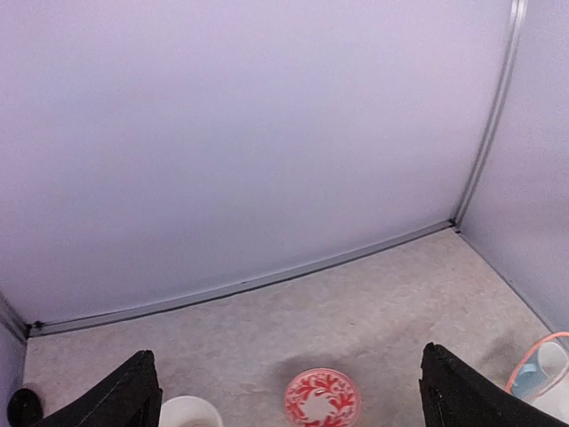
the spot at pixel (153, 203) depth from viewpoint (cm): 47.8
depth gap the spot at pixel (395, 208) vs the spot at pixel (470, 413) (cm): 66.3
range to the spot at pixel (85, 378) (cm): 43.9
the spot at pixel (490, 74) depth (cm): 58.7
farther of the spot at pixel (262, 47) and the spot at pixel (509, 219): spot at pixel (509, 219)
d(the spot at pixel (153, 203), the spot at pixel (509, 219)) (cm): 84.1
